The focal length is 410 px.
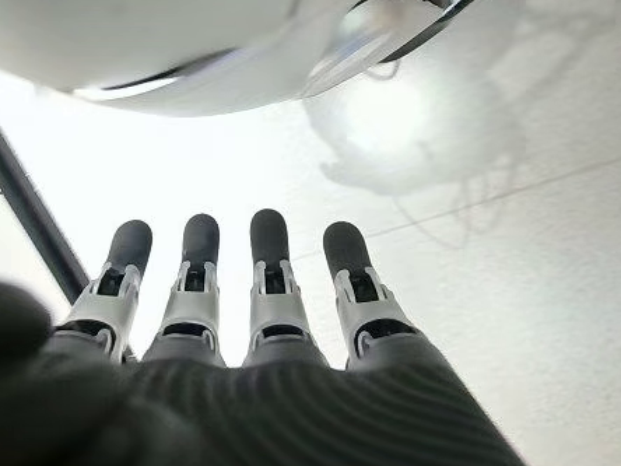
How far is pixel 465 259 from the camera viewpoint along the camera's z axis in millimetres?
539

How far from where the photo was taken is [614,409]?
0.575 meters

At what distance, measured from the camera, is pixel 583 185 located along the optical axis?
0.508m

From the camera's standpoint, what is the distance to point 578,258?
53.1 centimetres

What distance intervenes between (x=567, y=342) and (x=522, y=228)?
5.81 inches

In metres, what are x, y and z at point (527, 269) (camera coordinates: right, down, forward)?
(0.240, 0.041, 0.538)

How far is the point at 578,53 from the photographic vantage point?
0.468 metres

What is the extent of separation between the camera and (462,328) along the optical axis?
56.1 centimetres

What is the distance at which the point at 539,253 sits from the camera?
0.533m

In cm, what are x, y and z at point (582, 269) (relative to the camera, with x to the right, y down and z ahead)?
(29.3, 4.0, 53.4)

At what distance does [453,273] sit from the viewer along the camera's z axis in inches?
21.44

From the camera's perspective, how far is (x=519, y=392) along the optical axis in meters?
0.577

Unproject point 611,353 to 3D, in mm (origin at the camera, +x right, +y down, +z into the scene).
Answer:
(336, 137, 557)
